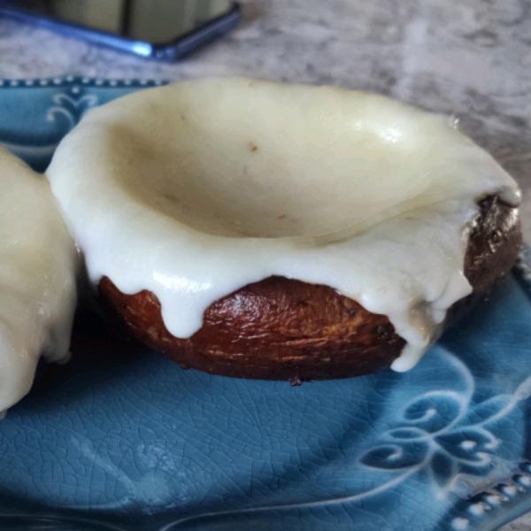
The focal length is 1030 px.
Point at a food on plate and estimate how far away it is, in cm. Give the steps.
Location: (284, 223)
Opposite edges: (57, 198), (514, 248)
Apparent size = sqrt((514 - 57)**2 + (248 - 198)**2) = 460 px
Real size ~ 8.6 cm
Depth = focal length * real size / apparent size = 1030 * 8.6 / 460 = 19.3 cm
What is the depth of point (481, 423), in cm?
18.9
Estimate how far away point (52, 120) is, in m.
0.25
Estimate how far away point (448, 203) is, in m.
0.19
